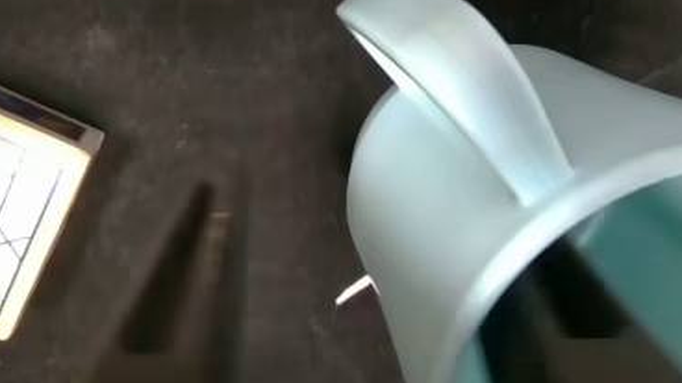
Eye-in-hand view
Measured from the camera, the point at <39, 274> is 166 millimeters away.
The real-world distance between the point at <545, 278> and the point at <173, 135> is approximately 101 millimeters.
From the viewpoint of this photo, the point at <336, 28> is 152 millimeters away.
From the lens, the point at <575, 300> is about 90 millimeters away.
Between the point at <545, 278> and the point at <112, 143>, the nearer to the camera turns out to be the point at <545, 278>.
The depth of the point at <497, 113> is 75 millimeters.
